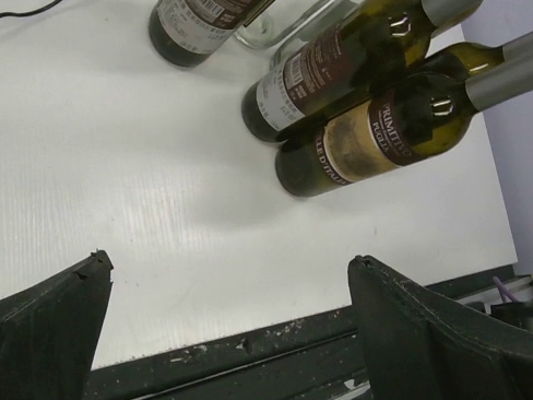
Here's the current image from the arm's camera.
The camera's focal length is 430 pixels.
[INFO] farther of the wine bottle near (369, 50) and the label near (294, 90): the label
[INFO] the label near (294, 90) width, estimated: 5.8cm
